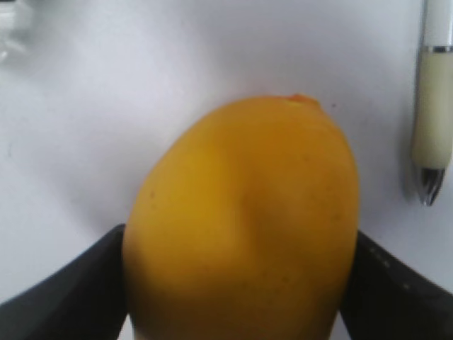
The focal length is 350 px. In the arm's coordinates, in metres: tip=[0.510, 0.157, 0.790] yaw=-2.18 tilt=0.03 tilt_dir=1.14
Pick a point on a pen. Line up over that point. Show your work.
Pen: at (434, 120)
Going straight down, the gripper lands at: (235, 229)
Gap right in the image ~ 0.063 m
Gap up in the image ~ 0.046 m
Image right, in the arm's axes = (cos(yaw), sin(yaw)) = (cos(-2.18), sin(-2.18)) = (-0.572, -0.820)
Image up, in the arm's axes = (-sin(yaw), cos(yaw)) = (0.820, -0.572)
Move = gap right * image right + gap up * image up = 0.063 * (-0.572, -0.820) + 0.046 * (0.820, -0.572) = (0.002, -0.078) m
New position = tip + move = (0.510, 0.157) + (0.002, -0.078) = (0.512, 0.079) m
Distance to move = sqrt(0.002**2 + (-0.078)**2) = 0.078 m
Lined up before the move (within 0.02 m)? 0.078 >= 0.02, so no
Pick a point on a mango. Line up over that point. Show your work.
Mango: at (241, 219)
Going straight down, the gripper lands at: (235, 229)
Gap right in the image ~ 0.002 m
Gap up in the image ~ 0.034 m
Image right, in the arm's axes = (cos(yaw), sin(yaw)) = (cos(-2.18), sin(-2.18)) = (-0.572, -0.820)
Image up, in the arm's axes = (-sin(yaw), cos(yaw)) = (0.820, -0.572)
Move = gap right * image right + gap up * image up = 0.002 * (-0.572, -0.820) + 0.034 * (0.820, -0.572) = (0.027, -0.021) m
New position = tip + move = (0.510, 0.157) + (0.027, -0.021) = (0.537, 0.136) m
Distance to move = sqrt(0.027**2 + (-0.021)**2) = 0.034 m
Lined up before the move (within 0.02 m)? 0.034 >= 0.02, so no
